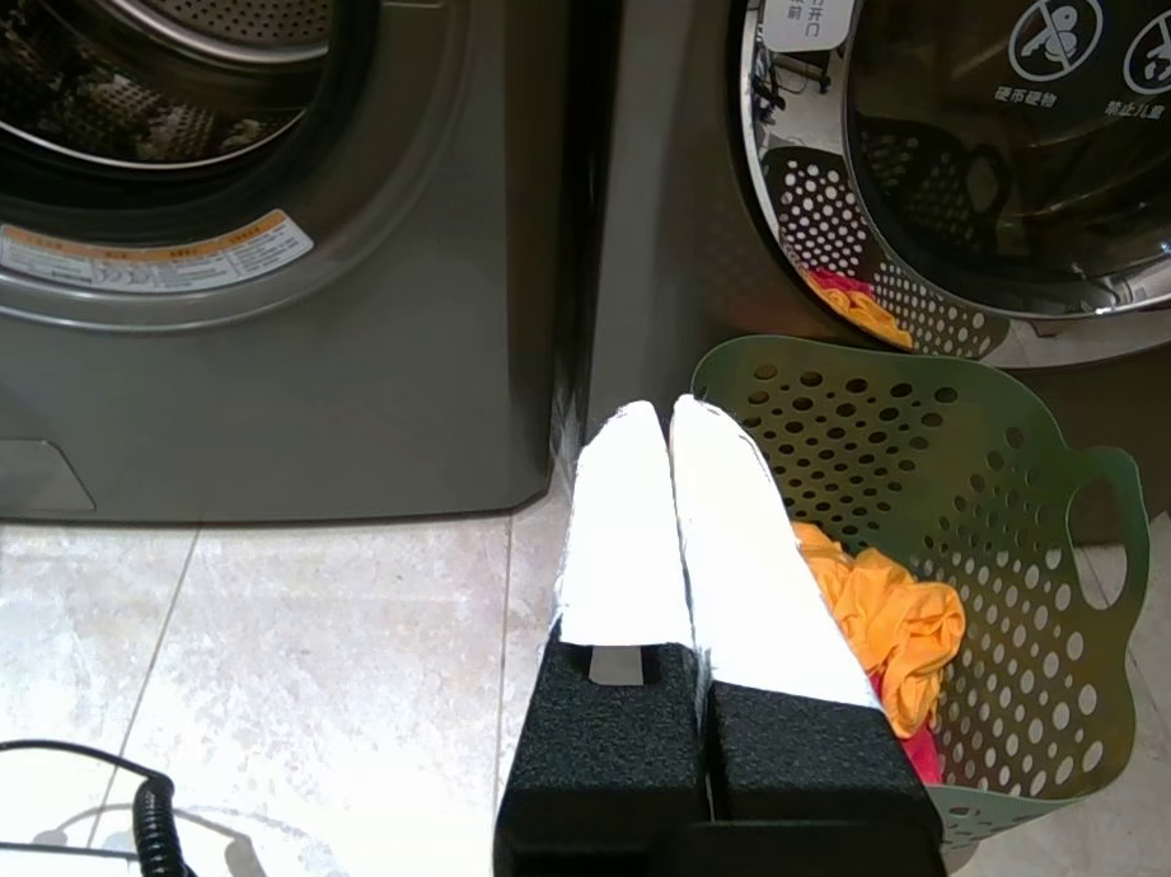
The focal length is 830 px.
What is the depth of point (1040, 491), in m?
0.64
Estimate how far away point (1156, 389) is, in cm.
73.3
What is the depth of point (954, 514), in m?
0.75
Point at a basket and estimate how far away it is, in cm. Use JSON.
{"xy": [1002, 509], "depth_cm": 68.5}
